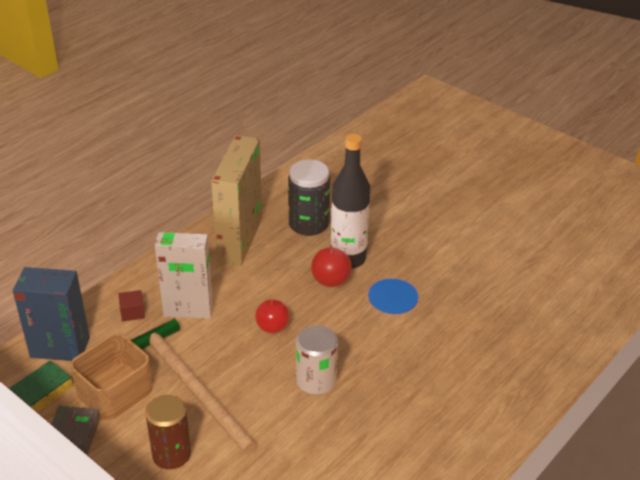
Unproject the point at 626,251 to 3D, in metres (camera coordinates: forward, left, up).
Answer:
(2.055, -0.656, -0.025)

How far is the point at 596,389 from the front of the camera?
1.055 meters

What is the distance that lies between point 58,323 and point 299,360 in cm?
43.9

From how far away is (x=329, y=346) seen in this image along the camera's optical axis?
5.504 feet

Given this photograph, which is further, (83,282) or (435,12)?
(435,12)

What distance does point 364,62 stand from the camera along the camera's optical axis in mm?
3976

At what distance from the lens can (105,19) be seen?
4.232 meters

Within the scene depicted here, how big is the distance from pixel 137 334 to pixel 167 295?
0.094 metres

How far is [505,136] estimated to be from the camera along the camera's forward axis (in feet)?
7.827

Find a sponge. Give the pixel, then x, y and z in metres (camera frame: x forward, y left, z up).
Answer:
(42, 386), at (1.704, 0.492, -0.260)

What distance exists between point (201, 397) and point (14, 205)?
176.1cm

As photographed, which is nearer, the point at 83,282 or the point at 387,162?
the point at 387,162

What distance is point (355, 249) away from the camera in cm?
196.7

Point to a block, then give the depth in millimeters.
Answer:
(131, 305), 1852 millimeters

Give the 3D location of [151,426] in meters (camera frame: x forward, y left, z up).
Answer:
(1.540, 0.270, -0.299)

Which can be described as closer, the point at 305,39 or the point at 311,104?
the point at 311,104

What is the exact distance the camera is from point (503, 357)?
1813 mm

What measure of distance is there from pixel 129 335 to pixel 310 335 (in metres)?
0.378

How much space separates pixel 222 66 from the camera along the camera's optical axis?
154.88 inches
